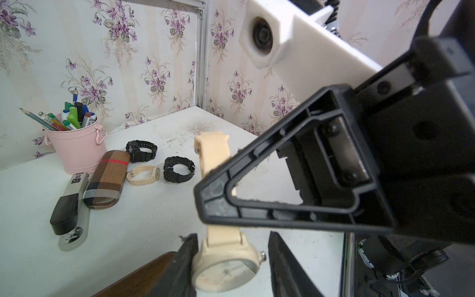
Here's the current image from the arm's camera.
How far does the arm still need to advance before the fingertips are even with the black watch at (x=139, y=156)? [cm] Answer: 32
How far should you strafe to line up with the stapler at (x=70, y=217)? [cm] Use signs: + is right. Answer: -27
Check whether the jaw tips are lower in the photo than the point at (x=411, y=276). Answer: no
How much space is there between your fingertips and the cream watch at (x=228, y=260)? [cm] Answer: 3
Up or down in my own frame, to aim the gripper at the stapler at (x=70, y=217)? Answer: down
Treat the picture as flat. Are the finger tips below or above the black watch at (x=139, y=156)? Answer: below
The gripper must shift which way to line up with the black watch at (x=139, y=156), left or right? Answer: left
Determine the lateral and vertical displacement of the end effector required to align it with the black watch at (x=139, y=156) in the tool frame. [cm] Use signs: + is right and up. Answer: -25, -13
